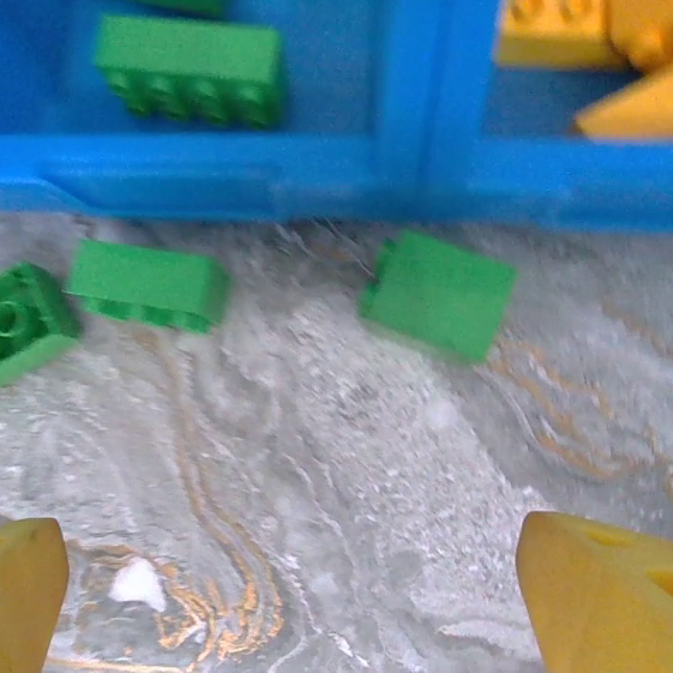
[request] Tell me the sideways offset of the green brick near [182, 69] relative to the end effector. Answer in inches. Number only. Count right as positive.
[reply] -1.4
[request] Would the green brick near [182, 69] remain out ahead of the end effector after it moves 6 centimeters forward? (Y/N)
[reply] Y.
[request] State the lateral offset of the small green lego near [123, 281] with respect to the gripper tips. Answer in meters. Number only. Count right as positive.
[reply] -0.055
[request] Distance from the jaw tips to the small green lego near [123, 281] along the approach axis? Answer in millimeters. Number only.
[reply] 106
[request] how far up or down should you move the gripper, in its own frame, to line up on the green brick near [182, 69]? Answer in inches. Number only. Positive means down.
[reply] -2.9
